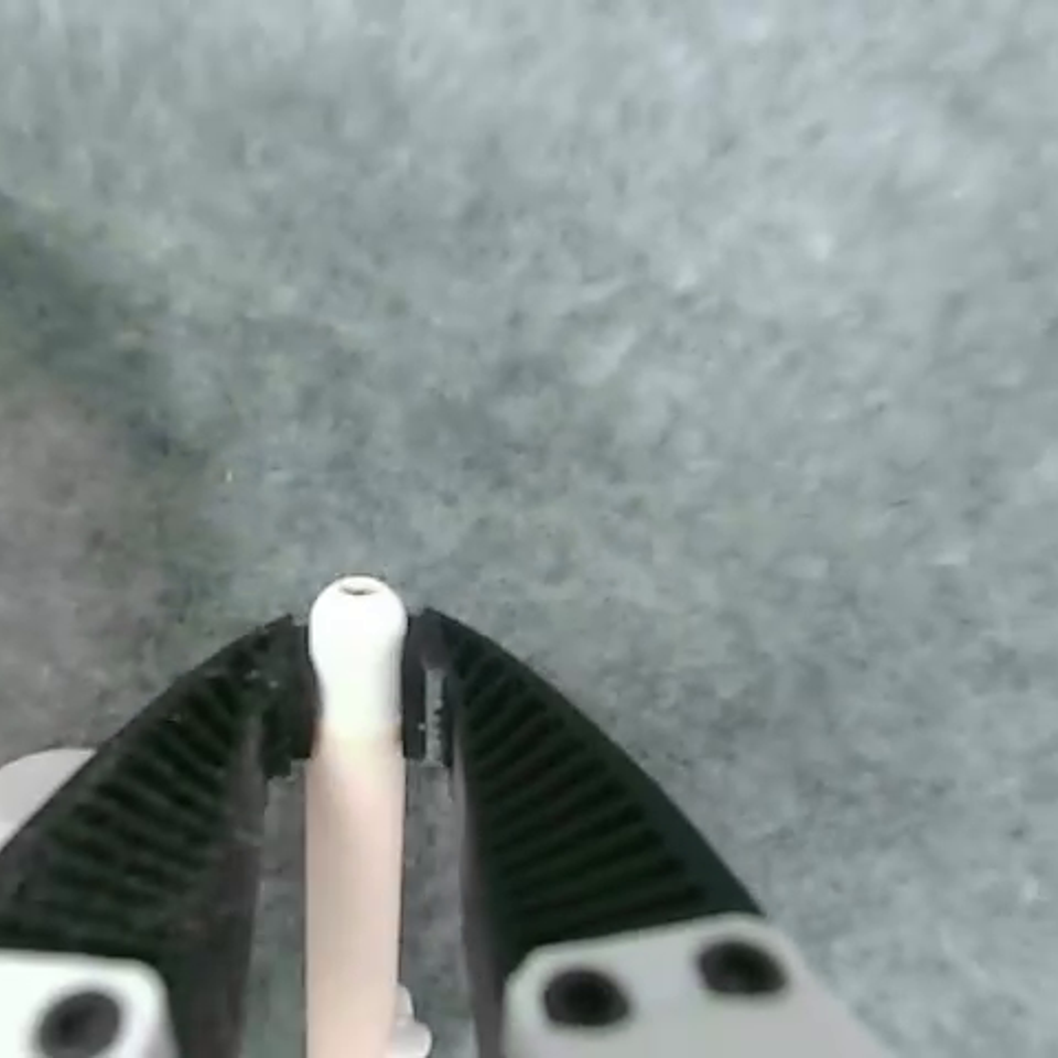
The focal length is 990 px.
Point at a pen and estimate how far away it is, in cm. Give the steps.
Pixel: (355, 750)
Edge pixels: (307, 816), (402, 816)
Size in pixels = 402 − 307 = 95 px
Real size ≈ 1.2 cm
Distance from the camera = focal length × real size ÷ size in pixels = 990 × 1.2 ÷ 95 = 12.5 cm
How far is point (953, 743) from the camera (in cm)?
13.3
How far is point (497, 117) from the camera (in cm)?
11.1
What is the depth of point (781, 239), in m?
0.12
